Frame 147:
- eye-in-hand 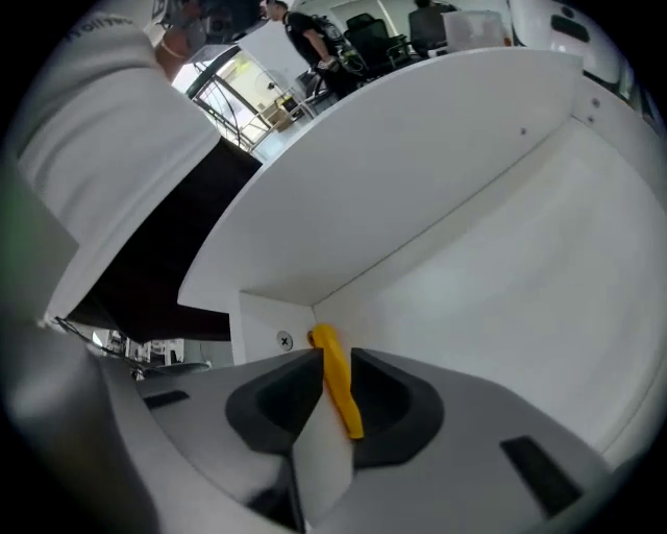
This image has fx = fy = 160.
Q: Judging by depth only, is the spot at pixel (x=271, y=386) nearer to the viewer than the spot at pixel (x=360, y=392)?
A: yes
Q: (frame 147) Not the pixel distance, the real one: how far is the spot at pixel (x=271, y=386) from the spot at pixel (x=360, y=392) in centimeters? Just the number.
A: 6.3
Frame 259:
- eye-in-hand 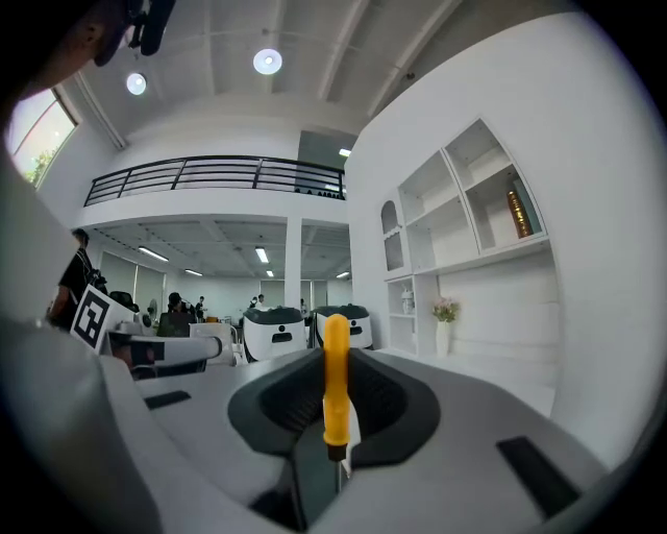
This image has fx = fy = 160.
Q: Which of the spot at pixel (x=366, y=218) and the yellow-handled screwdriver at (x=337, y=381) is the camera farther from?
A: spot at pixel (x=366, y=218)
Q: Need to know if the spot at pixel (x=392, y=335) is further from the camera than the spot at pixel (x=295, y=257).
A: no
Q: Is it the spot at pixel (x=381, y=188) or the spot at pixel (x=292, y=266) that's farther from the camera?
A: spot at pixel (x=292, y=266)
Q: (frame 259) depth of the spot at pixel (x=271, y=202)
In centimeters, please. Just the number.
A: 218.3
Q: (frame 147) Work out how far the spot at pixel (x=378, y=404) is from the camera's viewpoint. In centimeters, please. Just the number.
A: 7.4
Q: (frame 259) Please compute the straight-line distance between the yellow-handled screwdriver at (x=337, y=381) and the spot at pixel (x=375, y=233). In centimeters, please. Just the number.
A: 180.3
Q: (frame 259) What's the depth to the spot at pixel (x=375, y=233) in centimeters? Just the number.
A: 177.1
